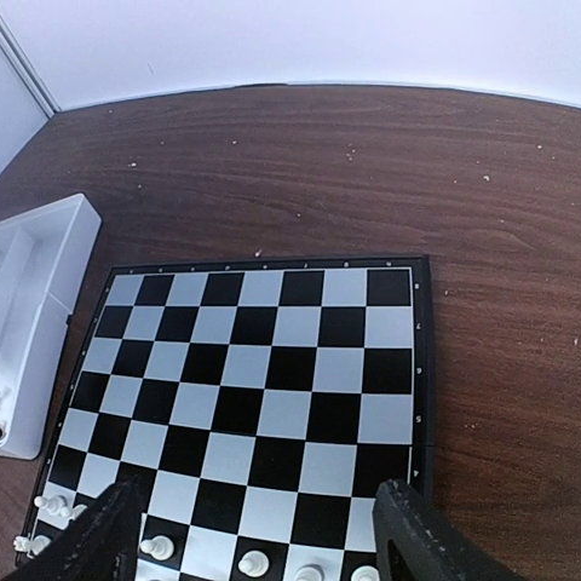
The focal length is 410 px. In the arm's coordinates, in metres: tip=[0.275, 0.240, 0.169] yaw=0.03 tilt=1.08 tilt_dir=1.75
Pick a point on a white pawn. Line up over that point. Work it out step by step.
White pawn: pixel (253, 563)
Spot straight below the gripper: (331, 530)
Offset right in the picture: about -0.045 m
Offset up in the picture: about -0.018 m
Picture right, in the arm's axes = (cos(yaw), sin(yaw)) = (cos(0.03), sin(0.03)) = (1.000, 0.030)
Picture up, in the arm's axes = (-sin(yaw), cos(yaw)) = (-0.030, 1.000)
Move = offset right * picture right + offset up * picture up = -0.045 * (1.000, 0.030) + (-0.018) * (-0.030, 1.000) = (-0.044, -0.019) m
New position = tip + move = (0.275, 0.240) + (-0.044, -0.019) = (0.231, 0.221) m
Length of the move = sqrt((-0.044)^2 + (-0.019)^2) = 0.048 m
Already lined up (within 0.02 m)? 0.048 >= 0.02, so no
